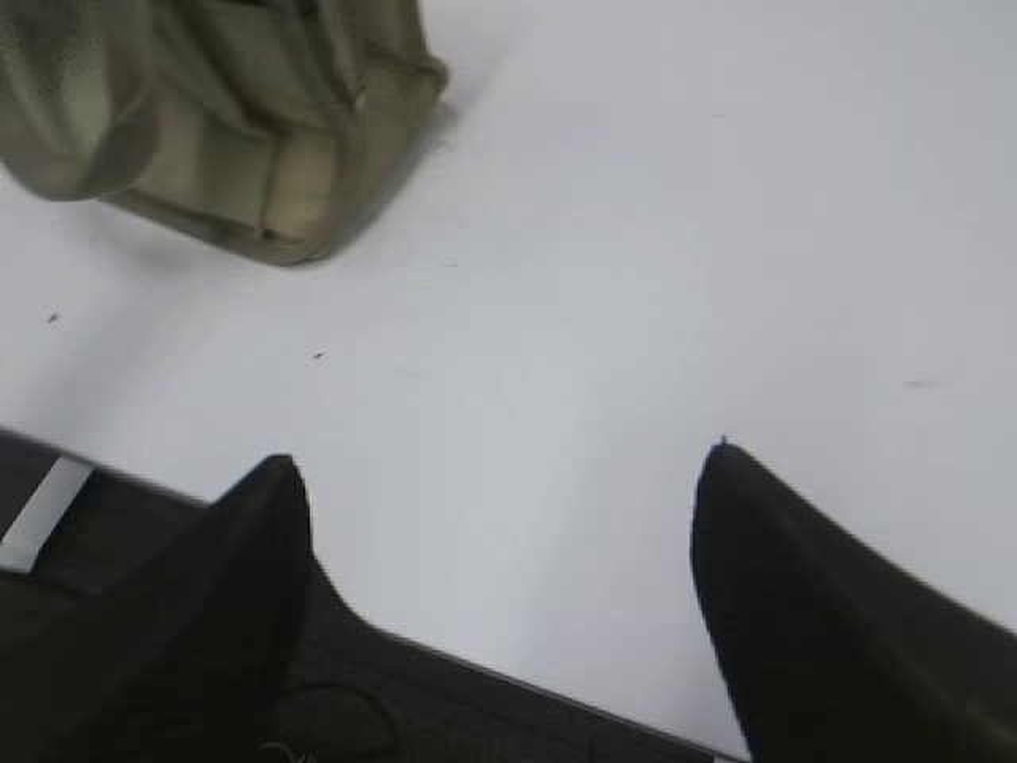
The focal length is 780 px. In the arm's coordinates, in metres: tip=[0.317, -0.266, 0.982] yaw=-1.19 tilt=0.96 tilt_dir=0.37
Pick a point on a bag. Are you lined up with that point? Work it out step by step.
Bag: at (240, 129)
Spot straight below the gripper: (488, 696)
Offset right in the picture ≈ -0.123 m
Offset up in the picture ≈ 0.257 m
Picture right, in the arm's axes = (cos(yaw), sin(yaw)) = (cos(-1.19), sin(-1.19)) = (0.372, -0.928)
Picture up, in the arm's axes = (-sin(yaw), cos(yaw)) = (0.928, 0.372)
Move = offset right * picture right + offset up * picture up = -0.123 * (0.372, -0.928) + 0.257 * (0.928, 0.372) = (0.193, 0.210) m
Goal = tip + move = (0.317, -0.266) + (0.193, 0.210) = (0.510, -0.056) m
Distance to move = sqrt(0.193^2 + 0.210^2) = 0.285 m
Lined up (within 0.02 m)? 0.285 >= 0.02, so no
